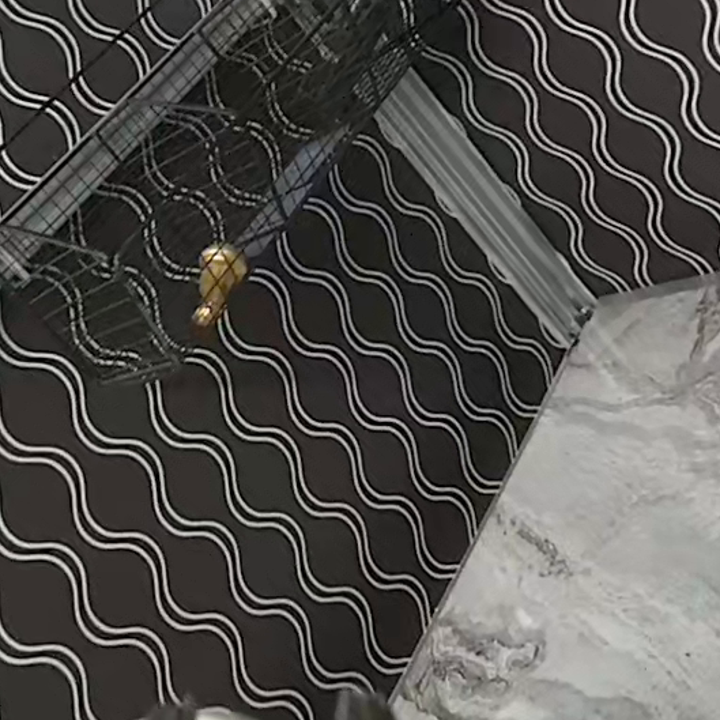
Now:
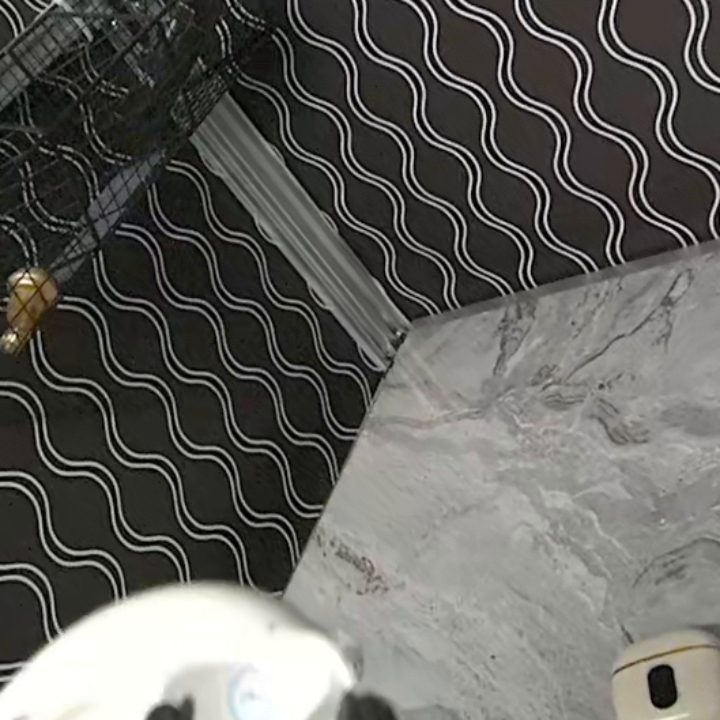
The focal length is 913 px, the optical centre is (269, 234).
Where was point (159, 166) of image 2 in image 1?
[343, 141]
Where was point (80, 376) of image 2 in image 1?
[264, 345]
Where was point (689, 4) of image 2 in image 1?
out of view
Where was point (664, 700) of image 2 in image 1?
out of view
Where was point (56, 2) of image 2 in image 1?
out of view
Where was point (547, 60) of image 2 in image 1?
out of view
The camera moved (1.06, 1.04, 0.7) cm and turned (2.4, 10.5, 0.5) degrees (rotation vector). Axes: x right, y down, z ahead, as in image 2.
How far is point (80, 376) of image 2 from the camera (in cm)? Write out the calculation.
Same point in image 1: (264, 345)
Lens distortion: small, but non-square pixels can throw off triangulation
Depth ≈ 68.5 cm
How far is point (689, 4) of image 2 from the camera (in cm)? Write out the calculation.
Same point in image 1: out of view, so can't triangulate
Depth ≈ 58.0 cm
